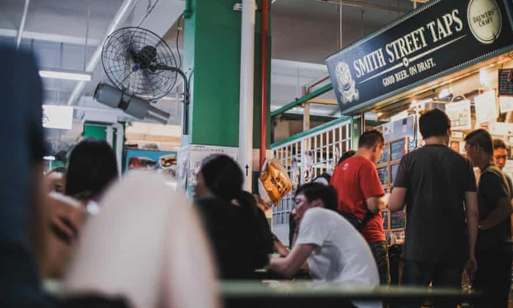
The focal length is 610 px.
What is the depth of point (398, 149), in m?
6.363
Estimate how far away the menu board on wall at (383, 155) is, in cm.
664.1
